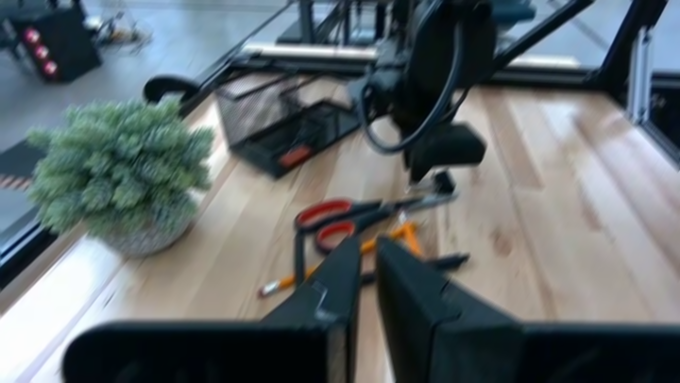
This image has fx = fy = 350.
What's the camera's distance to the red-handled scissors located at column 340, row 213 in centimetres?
Its depth is about 38.2 centimeters.
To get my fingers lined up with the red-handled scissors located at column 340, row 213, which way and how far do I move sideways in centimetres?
It's 1.3 centimeters left.
